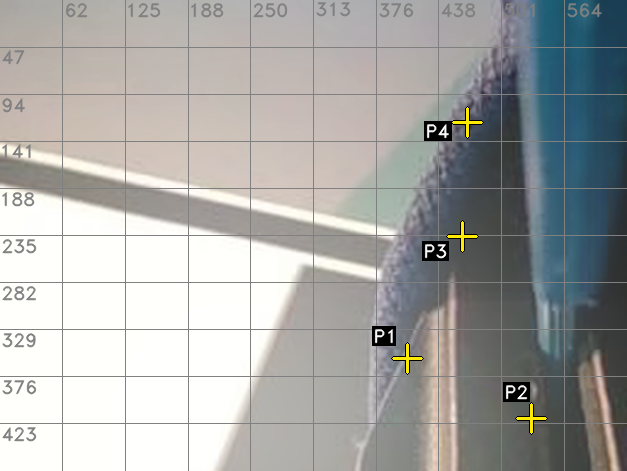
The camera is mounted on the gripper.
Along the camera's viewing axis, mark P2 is 0.072 m out.
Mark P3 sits 0.082 m from the camera.
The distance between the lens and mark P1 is 0.077 m.
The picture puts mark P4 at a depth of 0.080 m.
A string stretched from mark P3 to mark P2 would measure 0.017 m.
